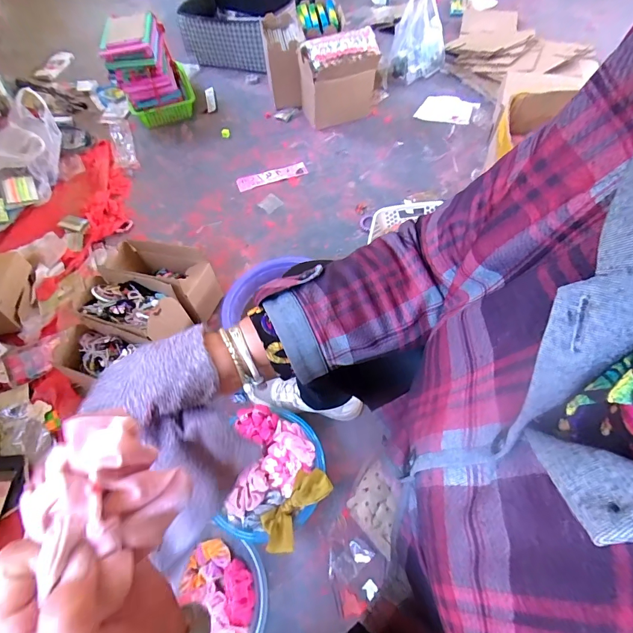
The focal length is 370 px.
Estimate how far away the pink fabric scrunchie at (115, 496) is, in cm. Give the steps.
Edges: (29, 541), (180, 470)
True size: about 9.0 cm
Apparent size = sqrt((180 - 29)^2 + (541 - 470)^2) = 167 px
Distance = focal length * true size / apparent size = 370 * 9.0 / 167 = 19.9 cm
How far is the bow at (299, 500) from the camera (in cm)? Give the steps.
Edges: (320, 469), (267, 551)
True size: about 16.7 cm
Apparent size = sqrt((320 - 267)^2 + (551 - 469)^2) = 98 px
Distance = focal length * true size / apparent size = 370 * 16.7 / 98 = 63.1 cm
